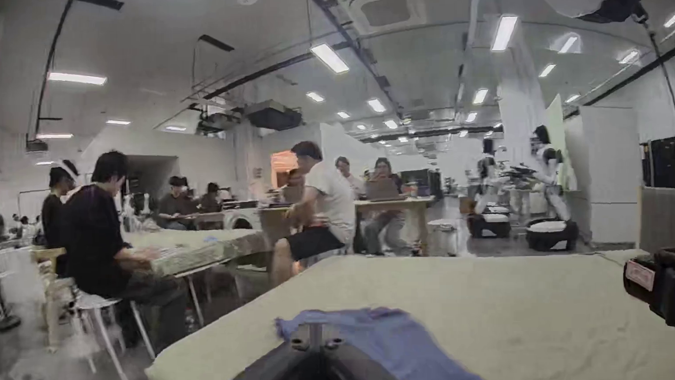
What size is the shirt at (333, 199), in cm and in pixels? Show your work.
Actual size ≈ 61.0 cm
Edges: (320, 162), (348, 241)
Apparent size = √((348 − 320)² + (241 − 162)²) = 84 px
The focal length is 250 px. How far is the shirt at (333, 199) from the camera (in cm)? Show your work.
Depth = focal length × actual size ÷ apparent size = 250 × 61.0 ÷ 84 = 181.5 cm
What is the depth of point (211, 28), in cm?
444.3
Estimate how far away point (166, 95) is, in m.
6.116
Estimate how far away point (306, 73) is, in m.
6.909
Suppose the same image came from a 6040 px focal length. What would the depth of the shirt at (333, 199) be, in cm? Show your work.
Depth = focal length × actual size ÷ apparent size = 6040 × 61.0 ÷ 84 = 4386.2 cm
